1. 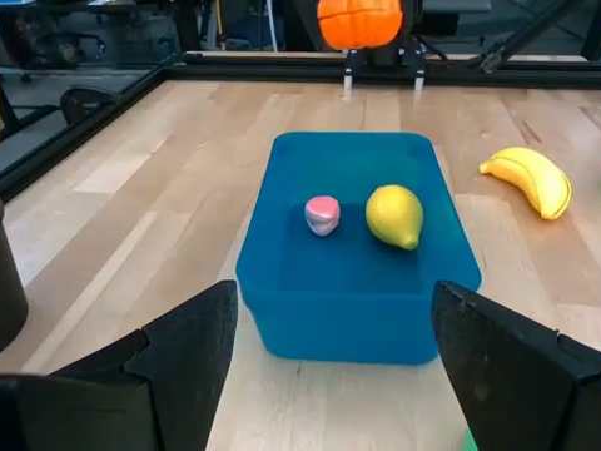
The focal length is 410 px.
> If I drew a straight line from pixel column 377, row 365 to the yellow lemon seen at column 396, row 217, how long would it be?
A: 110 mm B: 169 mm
A: 110 mm
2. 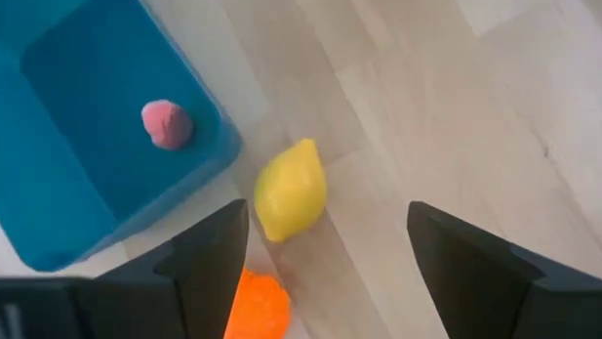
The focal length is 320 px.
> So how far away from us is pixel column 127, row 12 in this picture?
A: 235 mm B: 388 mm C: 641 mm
A: 235 mm
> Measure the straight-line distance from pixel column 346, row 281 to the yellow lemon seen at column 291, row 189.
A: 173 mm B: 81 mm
B: 81 mm
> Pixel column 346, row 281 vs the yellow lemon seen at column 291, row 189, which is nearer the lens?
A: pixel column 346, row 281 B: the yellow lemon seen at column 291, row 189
B: the yellow lemon seen at column 291, row 189
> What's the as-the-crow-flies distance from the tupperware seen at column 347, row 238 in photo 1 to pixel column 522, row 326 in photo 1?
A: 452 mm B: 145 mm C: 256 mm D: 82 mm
C: 256 mm
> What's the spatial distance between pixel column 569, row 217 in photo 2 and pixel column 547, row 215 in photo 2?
13 mm.
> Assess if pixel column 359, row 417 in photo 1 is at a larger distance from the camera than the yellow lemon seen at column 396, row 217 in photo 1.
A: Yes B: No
B: No
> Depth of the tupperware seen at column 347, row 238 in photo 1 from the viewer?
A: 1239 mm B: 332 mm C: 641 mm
B: 332 mm
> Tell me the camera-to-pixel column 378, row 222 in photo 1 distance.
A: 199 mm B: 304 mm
B: 304 mm
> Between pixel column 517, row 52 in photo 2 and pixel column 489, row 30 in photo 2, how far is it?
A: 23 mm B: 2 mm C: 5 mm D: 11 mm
A: 23 mm
